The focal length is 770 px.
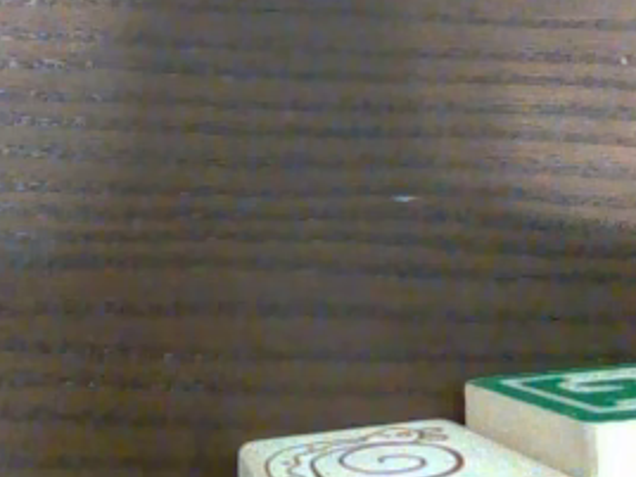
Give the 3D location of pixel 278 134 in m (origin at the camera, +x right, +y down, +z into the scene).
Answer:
(-0.005, -0.013, 0.102)

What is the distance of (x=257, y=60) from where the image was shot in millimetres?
101

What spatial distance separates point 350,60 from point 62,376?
0.055m

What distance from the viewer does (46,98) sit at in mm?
94

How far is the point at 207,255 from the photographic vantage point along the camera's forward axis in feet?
0.323

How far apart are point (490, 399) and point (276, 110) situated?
0.147 ft

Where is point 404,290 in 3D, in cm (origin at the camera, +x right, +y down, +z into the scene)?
(1.1, 0.7, 10.5)

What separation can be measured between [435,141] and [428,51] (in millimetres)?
12

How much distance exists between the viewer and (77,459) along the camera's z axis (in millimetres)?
93

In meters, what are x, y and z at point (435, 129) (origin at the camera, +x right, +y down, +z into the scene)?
(0.015, -0.014, 0.107)

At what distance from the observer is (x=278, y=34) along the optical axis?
0.335 ft

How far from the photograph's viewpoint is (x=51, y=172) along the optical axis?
0.094 metres

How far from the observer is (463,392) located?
10.6 centimetres

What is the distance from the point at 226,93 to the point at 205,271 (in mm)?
23

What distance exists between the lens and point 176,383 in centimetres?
9.7

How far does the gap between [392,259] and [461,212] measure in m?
0.011

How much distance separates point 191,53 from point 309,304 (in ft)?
0.117

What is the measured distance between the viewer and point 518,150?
0.110 m
